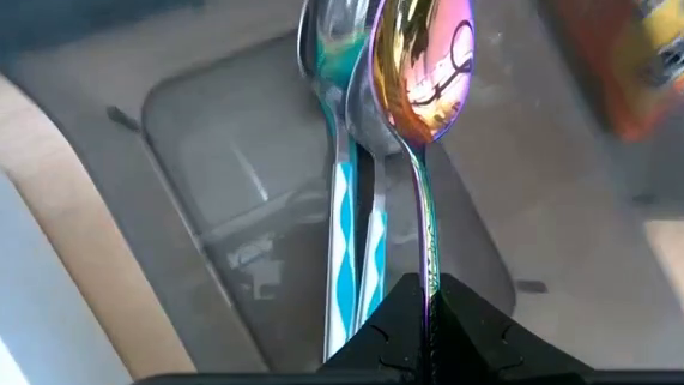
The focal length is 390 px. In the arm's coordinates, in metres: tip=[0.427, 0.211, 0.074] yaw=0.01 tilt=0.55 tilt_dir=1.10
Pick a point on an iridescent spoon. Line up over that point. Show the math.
Iridescent spoon: at (419, 71)
Going straight down, the gripper lands at: (379, 281)
Error right in the picture ~ -0.002 m
Error up in the picture ~ 0.060 m
Picture right, in the arm's axes = (cos(yaw), sin(yaw)) = (cos(0.01), sin(0.01)) = (1.000, 0.010)
Picture up, in the arm's axes = (-sin(yaw), cos(yaw)) = (-0.010, 1.000)
Move = error right * picture right + error up * picture up = -0.002 * (1.000, 0.010) + 0.060 * (-0.010, 1.000) = (-0.003, 0.060) m
Target = tip + move = (0.427, 0.211) + (-0.003, 0.060) = (0.424, 0.271) m
Distance to move = sqrt((-0.003)**2 + 0.060**2) = 0.060 m
Already lined up (within 0.02 m)? 0.060 >= 0.02, so no
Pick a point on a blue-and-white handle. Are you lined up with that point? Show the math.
Blue-and-white handle: at (342, 227)
Going straight down, the gripper lands at: (379, 281)
Error right in the picture ~ -0.015 m
Error up in the picture ~ 0.022 m
Picture right, in the arm's axes = (cos(yaw), sin(yaw)) = (cos(0.01), sin(0.01)) = (1.000, 0.010)
Picture up, in the arm's axes = (-sin(yaw), cos(yaw)) = (-0.010, 1.000)
Move = error right * picture right + error up * picture up = -0.015 * (1.000, 0.010) + 0.022 * (-0.010, 1.000) = (-0.015, 0.022) m
Target = tip + move = (0.427, 0.211) + (-0.015, 0.022) = (0.412, 0.233) m
Distance to move = sqrt((-0.015)**2 + 0.022**2) = 0.027 m
Lined up (within 0.02 m)? 0.027 >= 0.02, so no
